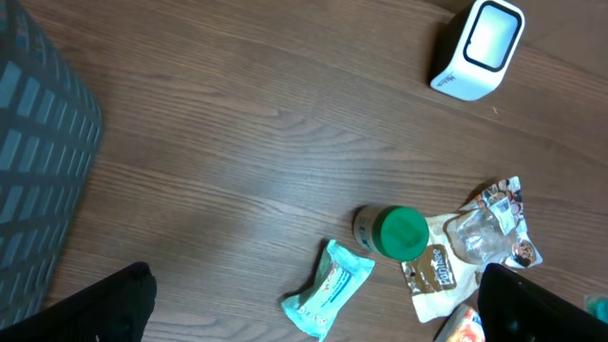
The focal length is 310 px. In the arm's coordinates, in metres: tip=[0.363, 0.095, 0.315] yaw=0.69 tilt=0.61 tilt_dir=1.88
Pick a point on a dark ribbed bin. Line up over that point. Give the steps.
Dark ribbed bin: at (49, 105)
Spot straight below the gripper: (241, 221)
Error right in the picture: about -0.161 m
Error up in the picture: about 0.098 m
Picture right, in the arm's axes = (cos(yaw), sin(yaw)) = (cos(0.69), sin(0.69)) = (0.771, 0.637)
Picture up, in the arm's axes = (-sin(yaw), cos(yaw)) = (-0.637, 0.771)
Move = error right * picture right + error up * picture up = -0.161 * (0.771, 0.637) + 0.098 * (-0.637, 0.771) = (-0.187, -0.027) m
Goal = tip + move = (0.363, 0.095) + (-0.187, -0.027) = (0.176, 0.068) m
Length of the move = sqrt((-0.187)^2 + (-0.027)^2) = 0.189 m
Lined up already (within 0.02 m)? 0.189 >= 0.02, so no
